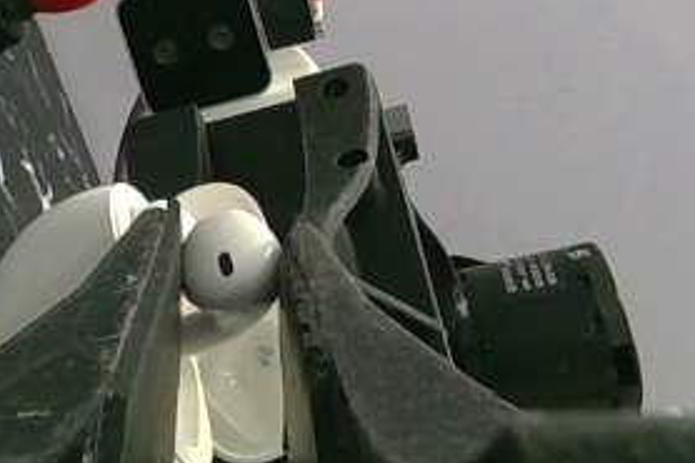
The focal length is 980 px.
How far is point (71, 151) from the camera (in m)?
0.649
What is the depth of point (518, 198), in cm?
66.1
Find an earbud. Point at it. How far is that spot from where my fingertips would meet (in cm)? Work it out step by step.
Where the fingertips would meet: pixel (227, 244), depth ≈ 14.9 cm
Earbud: pixel (233, 251), depth ≈ 12.8 cm
Forward = object depth − fingertip depth = 12.8 − 14.9 = -2.1 cm
Right of the fingertips ≈ 0.1 cm
Down from the fingertips ≈ -0.2 cm
Straight-line distance = √(forward² + right² + down²) = √((-2.1)² + 0.1² + (-0.2)²) = 2.1 cm
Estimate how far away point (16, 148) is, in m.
0.564
